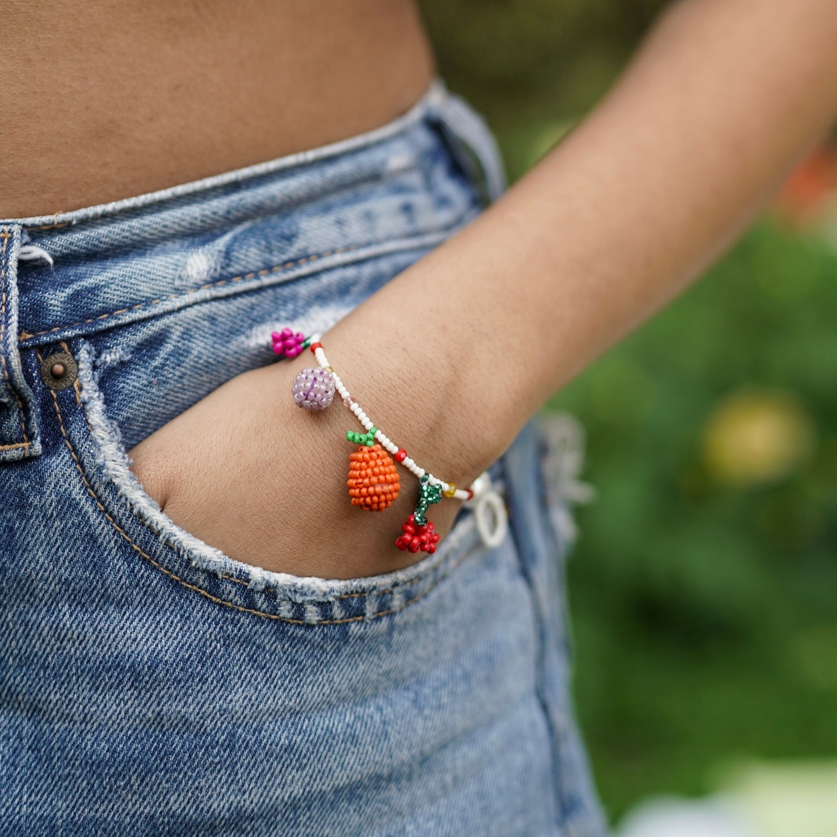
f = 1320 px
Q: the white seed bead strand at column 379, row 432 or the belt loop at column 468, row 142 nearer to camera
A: white seed bead strand
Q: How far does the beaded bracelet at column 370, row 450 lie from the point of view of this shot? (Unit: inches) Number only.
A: 12
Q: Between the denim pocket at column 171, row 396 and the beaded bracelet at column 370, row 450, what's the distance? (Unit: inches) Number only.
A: 2
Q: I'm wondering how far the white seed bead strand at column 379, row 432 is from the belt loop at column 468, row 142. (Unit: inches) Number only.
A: 5
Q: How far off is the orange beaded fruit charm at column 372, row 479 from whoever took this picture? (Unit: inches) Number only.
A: 12
